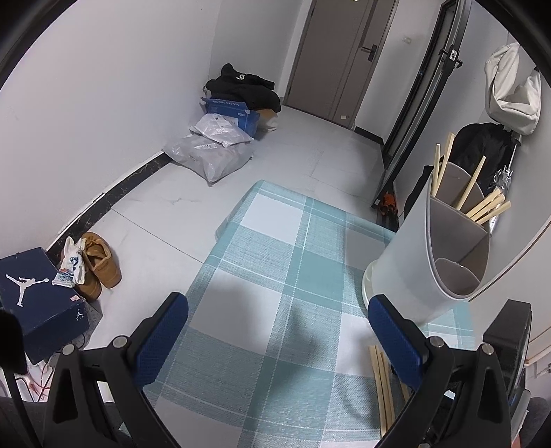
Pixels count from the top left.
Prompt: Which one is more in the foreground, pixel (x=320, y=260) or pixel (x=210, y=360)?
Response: Pixel (x=210, y=360)

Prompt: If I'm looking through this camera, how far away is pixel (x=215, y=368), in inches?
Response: 6.0 inches

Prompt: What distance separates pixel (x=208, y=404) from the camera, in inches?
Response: 5.0 inches

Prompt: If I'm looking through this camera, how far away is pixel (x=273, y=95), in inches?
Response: 49.3 inches

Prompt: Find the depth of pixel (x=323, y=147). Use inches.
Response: 64.1 inches

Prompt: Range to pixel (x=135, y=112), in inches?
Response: 27.1 inches

